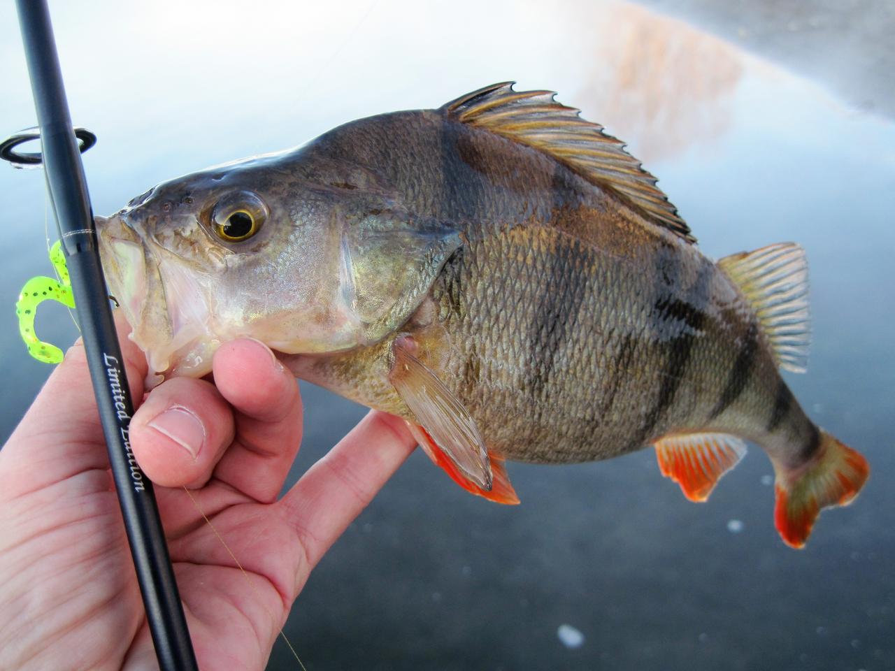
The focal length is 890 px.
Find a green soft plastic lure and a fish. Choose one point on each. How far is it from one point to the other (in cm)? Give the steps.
Green soft plastic lure: at (37, 298), depth: about 22.5 cm
Fish: at (488, 297), depth: about 25.3 cm
Offset across the image: about 11.6 cm
Depth offset = 25.3 - 22.5 = 2.8 cm
Distance = sqrt(offset across the image^2 + depth offset^2) = sqrt(11.6^2 + 2.8^2) = 11.9 cm
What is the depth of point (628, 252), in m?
0.275
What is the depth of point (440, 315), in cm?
24.9
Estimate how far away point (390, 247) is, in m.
0.241
